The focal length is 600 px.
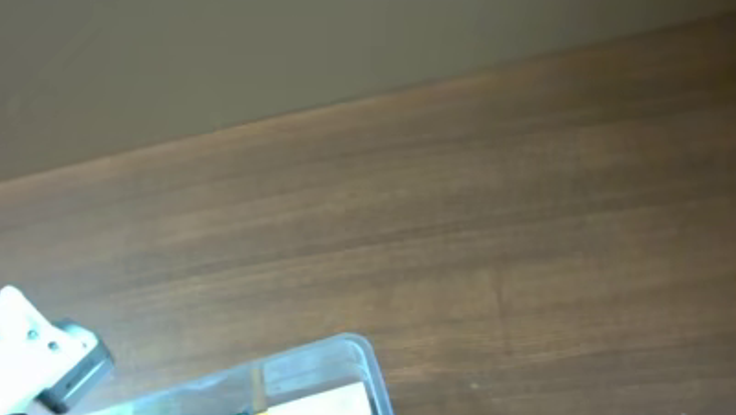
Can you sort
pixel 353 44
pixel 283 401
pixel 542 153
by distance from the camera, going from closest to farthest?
pixel 283 401
pixel 542 153
pixel 353 44

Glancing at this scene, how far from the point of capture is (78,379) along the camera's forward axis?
0.307 metres

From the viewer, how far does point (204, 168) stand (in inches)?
28.94

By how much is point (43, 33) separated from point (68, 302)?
29.7cm

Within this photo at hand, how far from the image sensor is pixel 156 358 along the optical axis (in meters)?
0.569

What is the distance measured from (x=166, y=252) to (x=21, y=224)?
23.2 centimetres

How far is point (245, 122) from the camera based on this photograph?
2.524 ft

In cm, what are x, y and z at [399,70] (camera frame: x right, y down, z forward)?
(3.7, -16.6, 73.6)

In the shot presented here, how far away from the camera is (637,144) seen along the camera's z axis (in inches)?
24.71

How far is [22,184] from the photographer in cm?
78.9

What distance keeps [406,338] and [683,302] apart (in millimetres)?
235

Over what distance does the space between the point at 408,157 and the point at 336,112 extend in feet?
0.423

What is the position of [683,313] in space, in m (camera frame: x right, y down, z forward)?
(0.261, 0.088, 0.501)

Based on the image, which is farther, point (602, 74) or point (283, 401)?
point (602, 74)

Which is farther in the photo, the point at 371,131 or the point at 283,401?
the point at 371,131

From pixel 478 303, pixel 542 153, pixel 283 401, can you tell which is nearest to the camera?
pixel 283 401

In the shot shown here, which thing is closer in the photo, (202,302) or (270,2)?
(202,302)

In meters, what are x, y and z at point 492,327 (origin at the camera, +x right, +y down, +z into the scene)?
(0.109, 0.106, 0.524)

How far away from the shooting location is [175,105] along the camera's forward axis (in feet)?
2.417

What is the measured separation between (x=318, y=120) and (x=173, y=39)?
19.5cm

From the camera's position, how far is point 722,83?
659 mm

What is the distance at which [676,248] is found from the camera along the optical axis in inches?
21.30

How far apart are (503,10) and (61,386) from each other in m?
0.591
